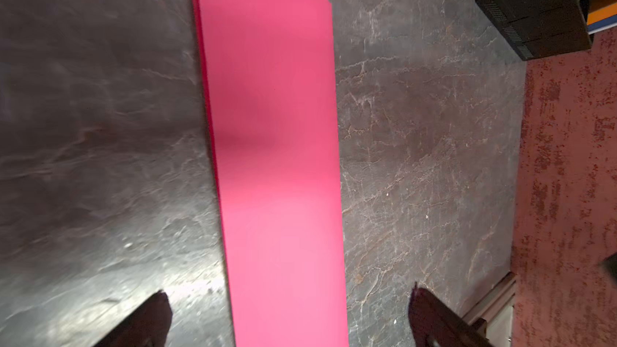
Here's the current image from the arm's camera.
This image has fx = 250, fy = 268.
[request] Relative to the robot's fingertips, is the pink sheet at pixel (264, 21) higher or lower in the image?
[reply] higher
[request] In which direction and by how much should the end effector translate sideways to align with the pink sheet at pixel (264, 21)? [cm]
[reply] 1.8 cm left
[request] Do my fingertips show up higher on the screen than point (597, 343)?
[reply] yes
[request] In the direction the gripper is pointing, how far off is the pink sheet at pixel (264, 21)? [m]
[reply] roughly 0.129 m
